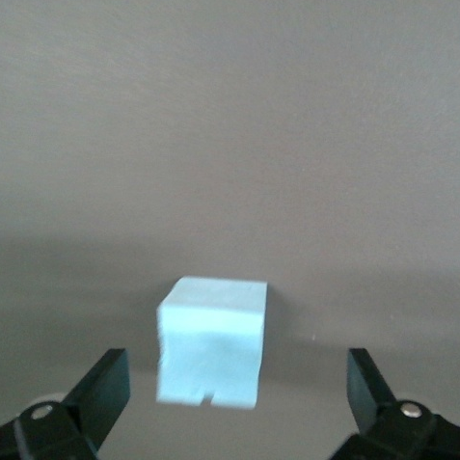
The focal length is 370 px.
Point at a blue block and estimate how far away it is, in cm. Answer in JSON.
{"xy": [212, 342], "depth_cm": 21.7}
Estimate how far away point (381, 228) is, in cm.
26.6
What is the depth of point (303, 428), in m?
0.291
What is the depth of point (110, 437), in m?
0.295
